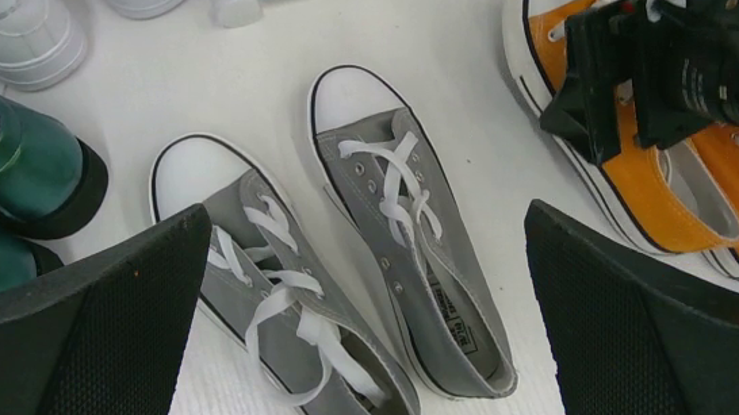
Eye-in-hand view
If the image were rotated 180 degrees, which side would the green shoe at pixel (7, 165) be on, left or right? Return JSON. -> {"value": "right"}
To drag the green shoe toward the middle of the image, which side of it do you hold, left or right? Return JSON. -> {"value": "right"}
